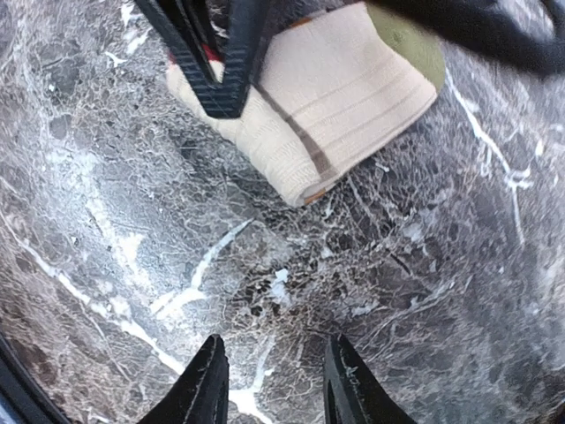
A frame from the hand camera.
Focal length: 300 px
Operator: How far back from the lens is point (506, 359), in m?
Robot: 0.158
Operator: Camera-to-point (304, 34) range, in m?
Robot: 0.142
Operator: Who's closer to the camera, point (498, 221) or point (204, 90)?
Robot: point (204, 90)
